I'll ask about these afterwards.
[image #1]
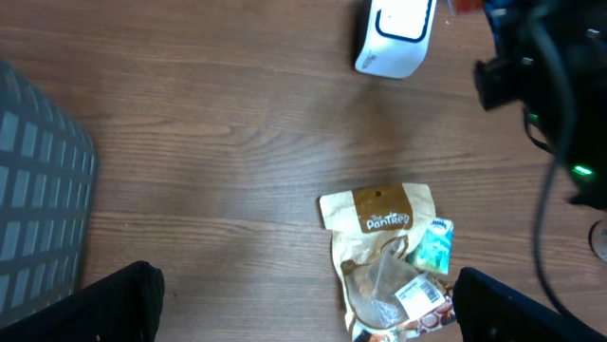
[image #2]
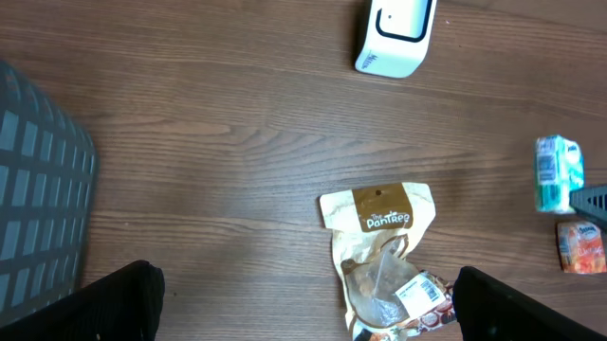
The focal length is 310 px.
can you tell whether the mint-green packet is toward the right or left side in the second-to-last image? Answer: right
